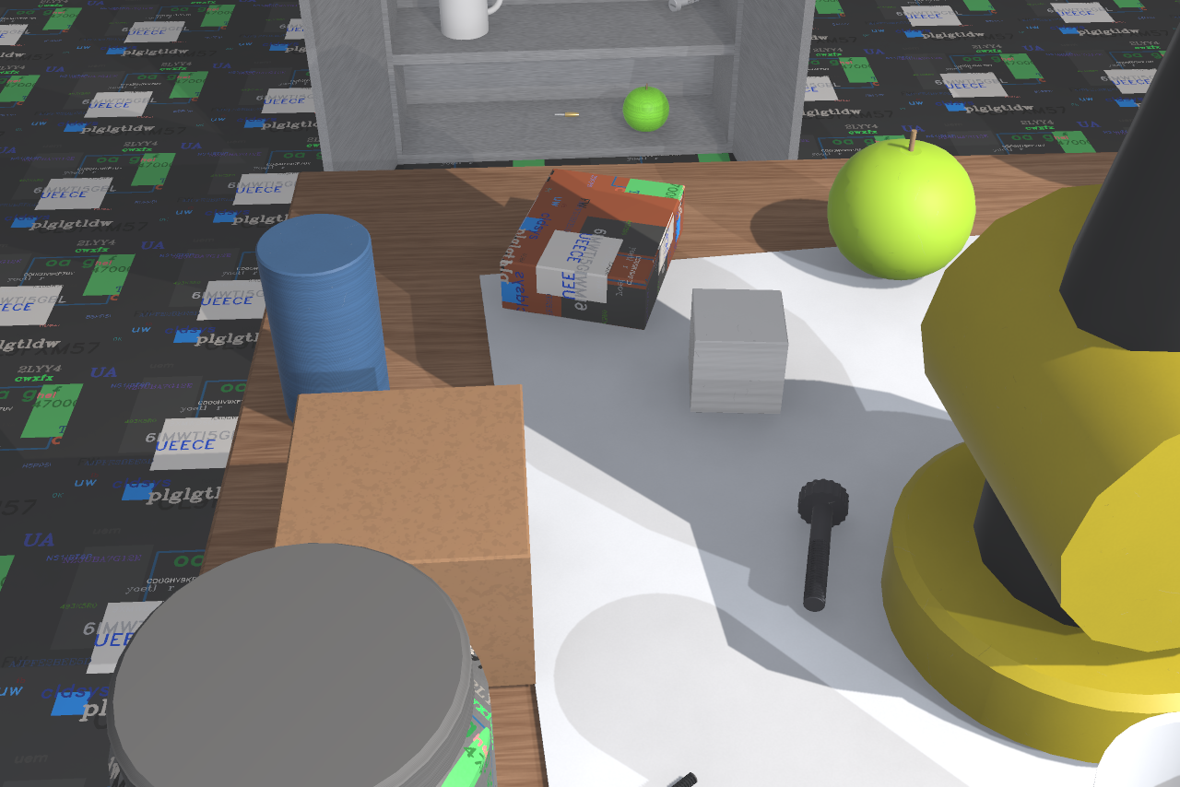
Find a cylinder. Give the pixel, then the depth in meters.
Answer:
[323, 306], 0.509 meters

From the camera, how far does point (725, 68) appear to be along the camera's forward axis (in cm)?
213.3

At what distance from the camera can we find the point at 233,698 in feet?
0.942

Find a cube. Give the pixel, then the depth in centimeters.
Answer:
(737, 351), 53.7 centimeters

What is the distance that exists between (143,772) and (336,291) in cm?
26.3

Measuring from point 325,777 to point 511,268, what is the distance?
1.176ft

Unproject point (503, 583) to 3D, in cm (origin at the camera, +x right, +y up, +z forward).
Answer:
(-2.7, -6.1, 41.4)

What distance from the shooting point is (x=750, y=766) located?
0.422 metres

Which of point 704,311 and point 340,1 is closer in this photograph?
point 704,311

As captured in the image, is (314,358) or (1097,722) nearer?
(1097,722)

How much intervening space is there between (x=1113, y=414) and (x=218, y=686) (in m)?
0.242

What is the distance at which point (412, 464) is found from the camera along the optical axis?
1.440ft

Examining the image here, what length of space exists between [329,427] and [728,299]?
0.622 feet

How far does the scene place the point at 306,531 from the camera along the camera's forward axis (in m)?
0.415

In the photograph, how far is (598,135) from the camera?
2.163 meters

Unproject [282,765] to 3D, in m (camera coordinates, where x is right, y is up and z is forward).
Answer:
(-0.065, -0.078, 0.274)

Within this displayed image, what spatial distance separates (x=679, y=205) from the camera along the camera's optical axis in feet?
2.124

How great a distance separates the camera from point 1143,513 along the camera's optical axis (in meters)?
0.356

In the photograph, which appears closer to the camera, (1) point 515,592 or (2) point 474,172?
(1) point 515,592
